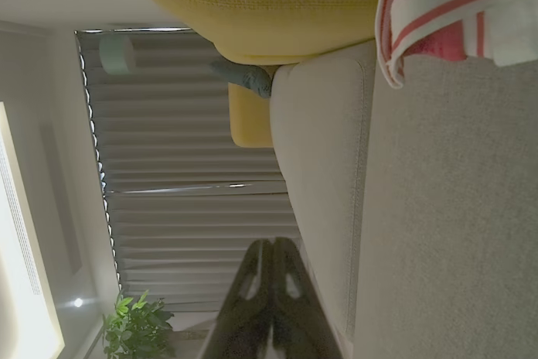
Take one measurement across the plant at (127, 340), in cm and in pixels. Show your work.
True size ≈ 70.3 cm
Endpoints: (106, 358), (164, 311)
Size in the image = √((164 − 106)² + (358 − 311)²) = 75 px
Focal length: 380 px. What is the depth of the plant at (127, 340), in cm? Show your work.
Distance from the camera = focal length × true size / size in the image = 380 × 70.3 / 75 = 356.2 cm
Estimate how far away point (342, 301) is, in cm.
72.1
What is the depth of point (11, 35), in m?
2.95
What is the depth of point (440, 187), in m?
0.23
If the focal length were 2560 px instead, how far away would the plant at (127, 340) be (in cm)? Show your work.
Distance from the camera = focal length × true size / size in the image = 2560 × 70.3 / 75 = 2399.6 cm
